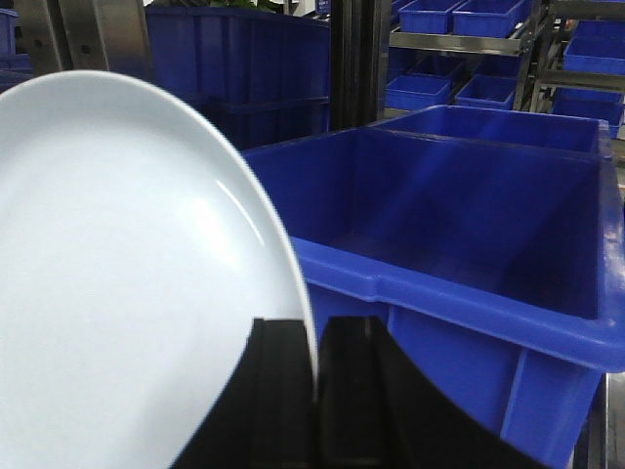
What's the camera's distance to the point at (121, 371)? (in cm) ~14.8 cm.
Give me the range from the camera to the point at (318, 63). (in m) ~1.020 m.
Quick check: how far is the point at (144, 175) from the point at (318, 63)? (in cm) ~93.3 cm.
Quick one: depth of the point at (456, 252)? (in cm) ~68.4 cm.
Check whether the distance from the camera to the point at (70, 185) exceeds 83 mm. Yep.
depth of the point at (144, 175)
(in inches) ~5.7 in.
